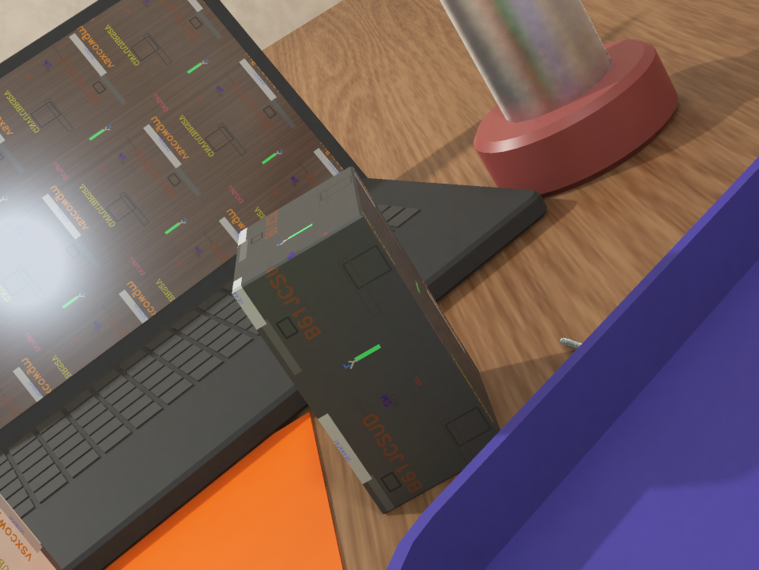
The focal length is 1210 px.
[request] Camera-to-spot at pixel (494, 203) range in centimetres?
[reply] 59.3 cm
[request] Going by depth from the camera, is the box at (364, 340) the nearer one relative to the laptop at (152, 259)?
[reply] yes
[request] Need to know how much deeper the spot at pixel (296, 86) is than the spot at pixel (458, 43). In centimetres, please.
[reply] 24.1 cm
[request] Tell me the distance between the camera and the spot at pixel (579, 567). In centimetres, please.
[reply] 33.7 cm
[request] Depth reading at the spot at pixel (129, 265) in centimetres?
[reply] 72.4 cm
